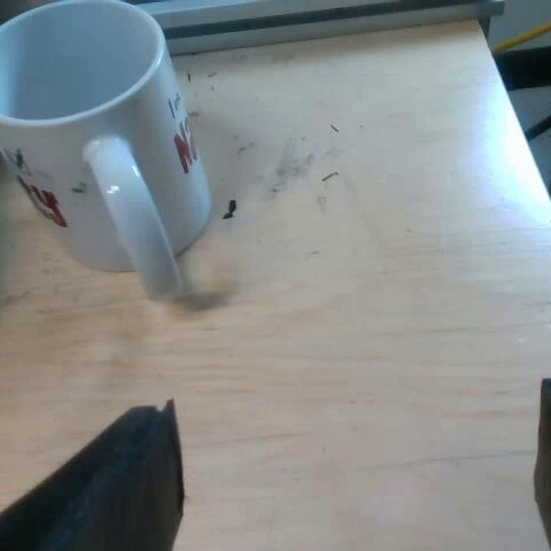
Of the handle and the bench, which is a longer way from the camera? Reply in plain English. The farther one is the bench.
I'd like to know the distance between the bench near [398, 299] and the handle near [134, 224]. Roughly is fine. Reply in plain English. Around 13 cm, point to point.
How long does the handle measure from end to end? Roughly is fine. Reply in plain English. Probably 7 cm.
